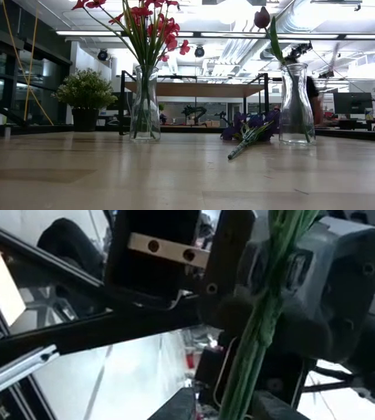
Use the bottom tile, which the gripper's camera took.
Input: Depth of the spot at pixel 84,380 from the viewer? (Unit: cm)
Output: Depth: 307cm.
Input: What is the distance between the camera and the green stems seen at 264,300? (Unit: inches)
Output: 4in or so.
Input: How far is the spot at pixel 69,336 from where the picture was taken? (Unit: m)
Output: The depth is 0.48m.
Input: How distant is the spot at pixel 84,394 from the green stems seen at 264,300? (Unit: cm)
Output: It's about 309cm.
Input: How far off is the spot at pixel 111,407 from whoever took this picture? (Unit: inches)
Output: It's 137in away.
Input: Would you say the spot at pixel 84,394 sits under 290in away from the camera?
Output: Yes.
